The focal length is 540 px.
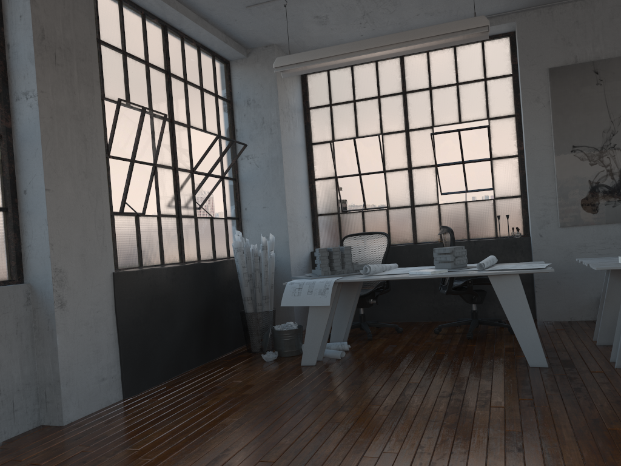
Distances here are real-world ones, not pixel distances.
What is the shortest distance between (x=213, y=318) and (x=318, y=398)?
1857mm

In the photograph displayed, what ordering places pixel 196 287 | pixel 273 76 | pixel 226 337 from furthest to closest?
pixel 273 76 > pixel 226 337 > pixel 196 287

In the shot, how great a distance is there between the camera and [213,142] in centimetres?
526

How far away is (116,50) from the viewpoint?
4.39 m

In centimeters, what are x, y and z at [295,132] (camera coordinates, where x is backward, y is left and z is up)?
(-645, 19, 138)

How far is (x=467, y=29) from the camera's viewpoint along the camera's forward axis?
14.2 ft

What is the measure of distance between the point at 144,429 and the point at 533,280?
14.4 feet

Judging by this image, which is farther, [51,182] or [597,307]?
[597,307]

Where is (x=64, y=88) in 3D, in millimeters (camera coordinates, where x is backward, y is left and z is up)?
(-3488, 1596, 1036)

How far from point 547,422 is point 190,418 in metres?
2.01

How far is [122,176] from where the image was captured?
4426 millimetres

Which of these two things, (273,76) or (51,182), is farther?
(273,76)

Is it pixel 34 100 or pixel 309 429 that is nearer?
pixel 309 429

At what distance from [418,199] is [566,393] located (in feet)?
11.5

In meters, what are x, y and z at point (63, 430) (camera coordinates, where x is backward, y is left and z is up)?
(-3.21, 1.47, -1.09)

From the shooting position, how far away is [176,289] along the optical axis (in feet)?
14.7

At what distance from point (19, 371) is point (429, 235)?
4.52m

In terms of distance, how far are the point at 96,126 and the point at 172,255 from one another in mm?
1518

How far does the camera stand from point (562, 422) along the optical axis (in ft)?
8.96

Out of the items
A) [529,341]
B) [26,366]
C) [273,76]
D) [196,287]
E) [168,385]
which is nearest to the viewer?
[26,366]

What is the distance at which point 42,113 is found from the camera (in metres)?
3.30

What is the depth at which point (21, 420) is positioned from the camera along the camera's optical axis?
10.6ft

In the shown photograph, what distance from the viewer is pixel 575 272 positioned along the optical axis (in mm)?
5545
